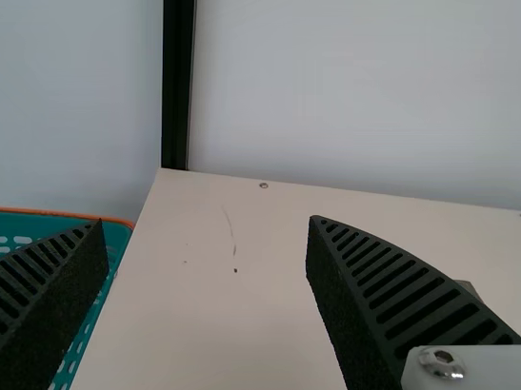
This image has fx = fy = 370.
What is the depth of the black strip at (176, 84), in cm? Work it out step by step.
Real size ≈ 3.7 cm
Edges: (163, 83), (190, 85)
Size in pixels = sqrt((190 - 163)^2 + (85 - 83)^2) = 27 px
Depth = focal length * real size / size in pixels = 370 * 3.7 / 27 = 50.7 cm
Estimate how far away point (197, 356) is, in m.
0.325
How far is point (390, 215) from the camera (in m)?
0.562
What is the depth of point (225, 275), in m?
0.409
